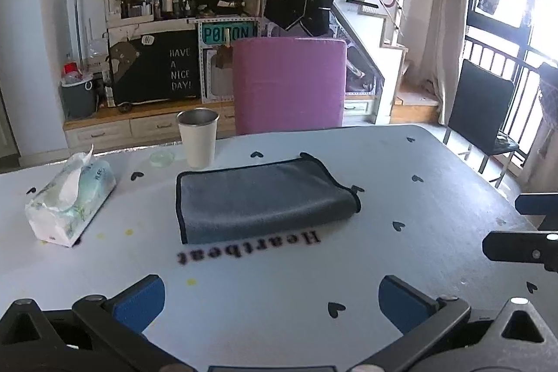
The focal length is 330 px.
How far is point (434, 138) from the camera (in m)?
0.832
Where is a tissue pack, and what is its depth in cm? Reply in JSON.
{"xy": [58, 214], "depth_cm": 42.7}
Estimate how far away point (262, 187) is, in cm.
59.2
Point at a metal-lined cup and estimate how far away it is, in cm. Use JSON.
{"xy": [196, 123], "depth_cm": 62.9}
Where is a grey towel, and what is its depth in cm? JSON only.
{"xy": [234, 204], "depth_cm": 54.8}
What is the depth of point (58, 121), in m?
1.860
